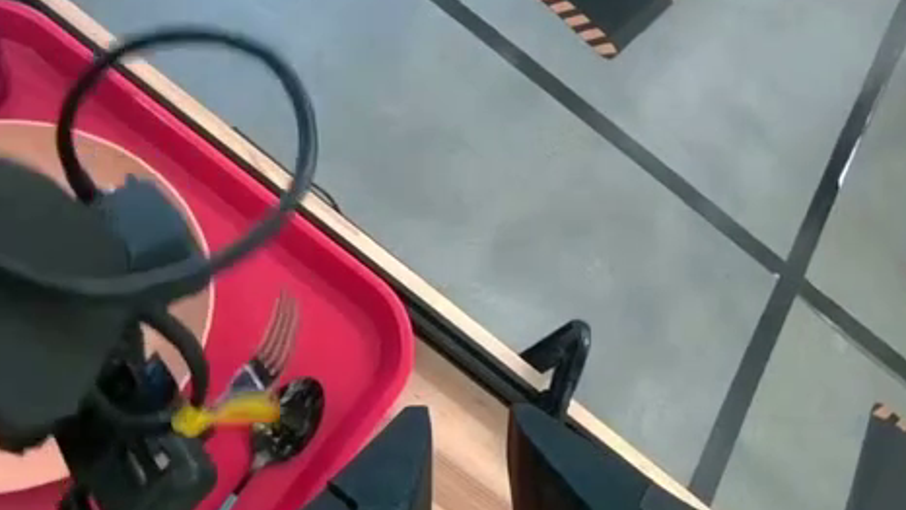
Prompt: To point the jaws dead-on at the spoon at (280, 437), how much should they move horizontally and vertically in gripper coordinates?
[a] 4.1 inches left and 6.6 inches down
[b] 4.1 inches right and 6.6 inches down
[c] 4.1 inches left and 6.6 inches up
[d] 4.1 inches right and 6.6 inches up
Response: [a]

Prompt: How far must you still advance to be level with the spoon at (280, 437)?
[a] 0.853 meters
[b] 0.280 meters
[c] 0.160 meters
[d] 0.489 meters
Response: [b]

